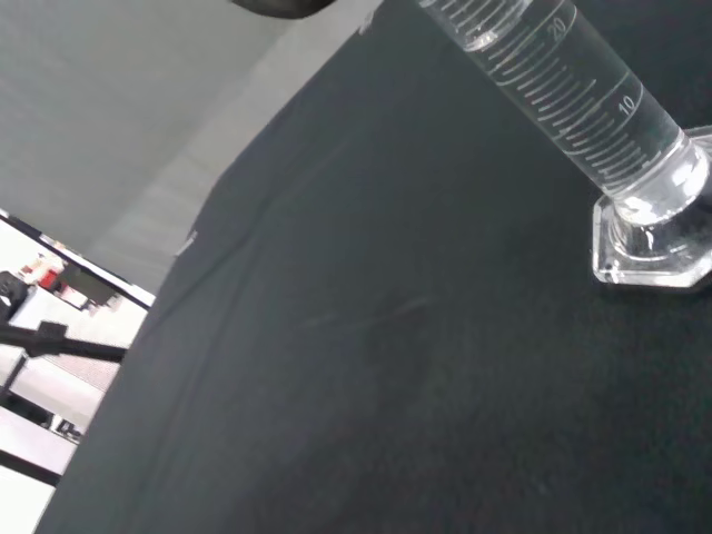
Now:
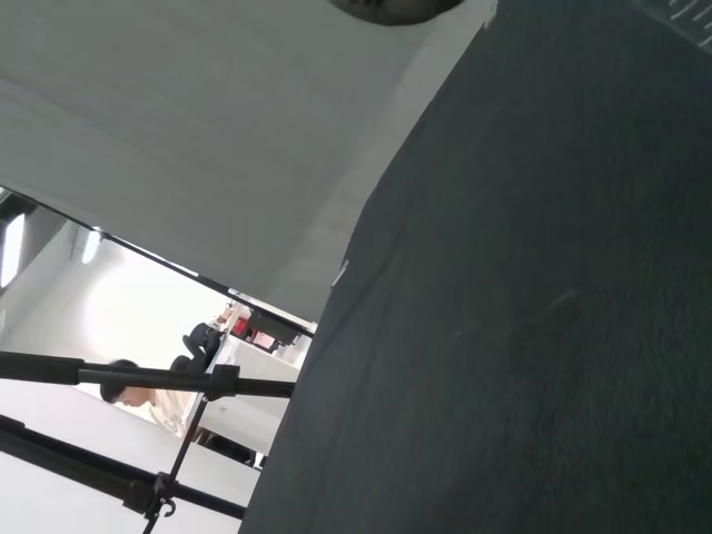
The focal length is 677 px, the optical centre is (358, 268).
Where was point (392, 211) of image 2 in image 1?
[250, 192]
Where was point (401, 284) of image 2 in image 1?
[257, 266]
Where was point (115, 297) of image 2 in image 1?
out of view
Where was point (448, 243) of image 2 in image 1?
[310, 235]
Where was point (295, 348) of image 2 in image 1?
[110, 310]
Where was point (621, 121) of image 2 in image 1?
[476, 161]
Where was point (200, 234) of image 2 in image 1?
[23, 176]
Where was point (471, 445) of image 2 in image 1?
[320, 420]
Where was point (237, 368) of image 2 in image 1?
[65, 327]
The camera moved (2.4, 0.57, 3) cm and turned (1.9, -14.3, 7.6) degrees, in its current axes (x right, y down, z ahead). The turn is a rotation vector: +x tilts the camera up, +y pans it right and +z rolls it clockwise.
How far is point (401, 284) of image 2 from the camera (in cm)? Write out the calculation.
Match in image 1: (257, 266)
Lens distortion: small
Without the rotation = (257, 266) rotated by (-1.9, 14.3, -7.6) degrees = (429, 291)
Parallax in x = 429 - 401 = 28 px
Pixels from centre = 429 - 358 = 71 px
Depth = (focal length * move right - pixels from centre * move ahead) / parallax = (677 * 2.4 - 71 * 3) / 28 = (1624.8 - 213) / 28 = 1411.8 / 28 = 50.4 cm
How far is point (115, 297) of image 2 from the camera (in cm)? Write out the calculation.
Match in image 1: out of view, so can't triangulate
Depth by eye ~ 622.3 cm
